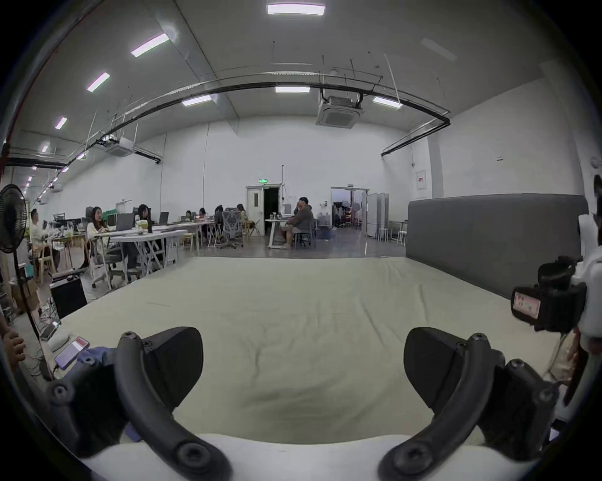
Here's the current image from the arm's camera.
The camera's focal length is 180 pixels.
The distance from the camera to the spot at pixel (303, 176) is 7.0 m.
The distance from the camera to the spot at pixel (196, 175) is 6.6 m.
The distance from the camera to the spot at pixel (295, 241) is 4.6 m.
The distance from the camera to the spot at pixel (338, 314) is 0.6 m.
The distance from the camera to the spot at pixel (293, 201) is 7.1 m.
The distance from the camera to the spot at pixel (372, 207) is 6.8 m.
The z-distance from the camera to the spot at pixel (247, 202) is 7.0 m.
